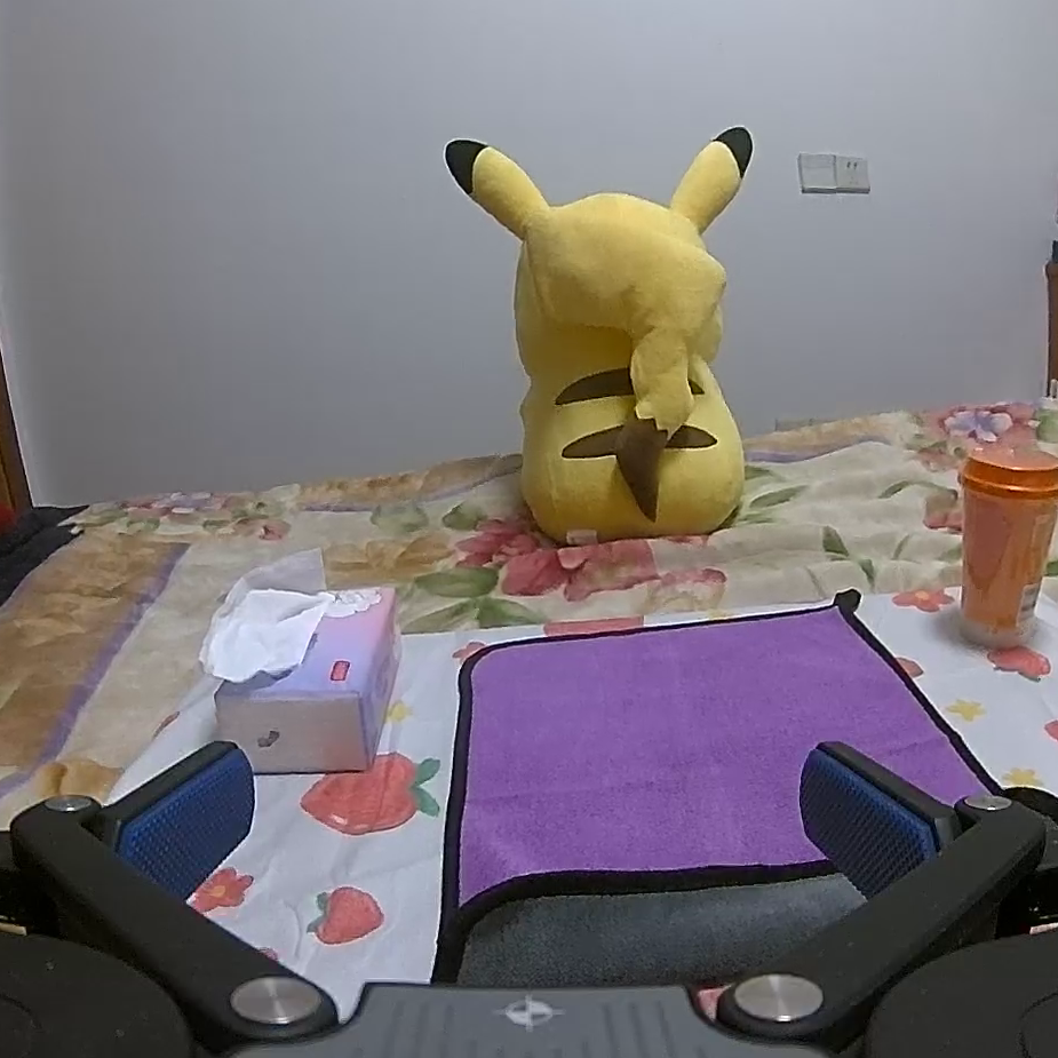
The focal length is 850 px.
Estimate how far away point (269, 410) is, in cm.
181.8
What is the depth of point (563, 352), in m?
0.856
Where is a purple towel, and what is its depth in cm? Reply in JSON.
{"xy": [649, 749], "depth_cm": 48.2}
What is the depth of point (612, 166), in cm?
168.0
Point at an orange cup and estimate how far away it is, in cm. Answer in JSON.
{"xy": [1011, 486], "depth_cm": 50.9}
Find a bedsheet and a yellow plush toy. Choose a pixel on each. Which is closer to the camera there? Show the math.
Bedsheet: pixel (70, 677), depth: about 61.9 cm
Yellow plush toy: pixel (617, 300), depth: about 77.6 cm
Depths: 61.9 < 77.6
Closer to the camera: bedsheet
